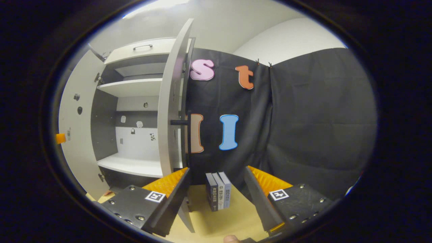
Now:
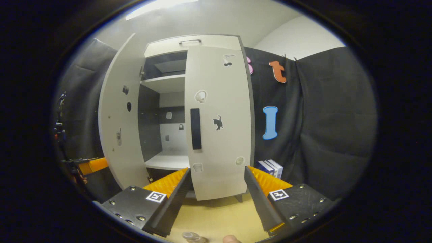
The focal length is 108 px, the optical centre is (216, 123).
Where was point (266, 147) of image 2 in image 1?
[223, 159]
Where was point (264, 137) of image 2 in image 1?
[220, 147]
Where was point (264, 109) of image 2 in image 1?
[222, 117]
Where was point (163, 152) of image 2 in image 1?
[118, 154]
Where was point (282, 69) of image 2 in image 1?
[250, 74]
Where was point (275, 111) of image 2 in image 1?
[236, 120]
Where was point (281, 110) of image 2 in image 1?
[243, 119]
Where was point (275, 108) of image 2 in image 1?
[235, 116]
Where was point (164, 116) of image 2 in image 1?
[119, 120]
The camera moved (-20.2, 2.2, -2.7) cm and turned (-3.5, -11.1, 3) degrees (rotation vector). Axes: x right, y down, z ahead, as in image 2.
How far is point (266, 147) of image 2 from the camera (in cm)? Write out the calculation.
In image 1: (223, 159)
Lens distortion: too large to triangulate
Estimated depth ≈ 86.9 cm
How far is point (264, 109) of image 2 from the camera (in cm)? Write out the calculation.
In image 1: (222, 117)
Lens distortion: too large to triangulate
Estimated depth ≈ 82.6 cm
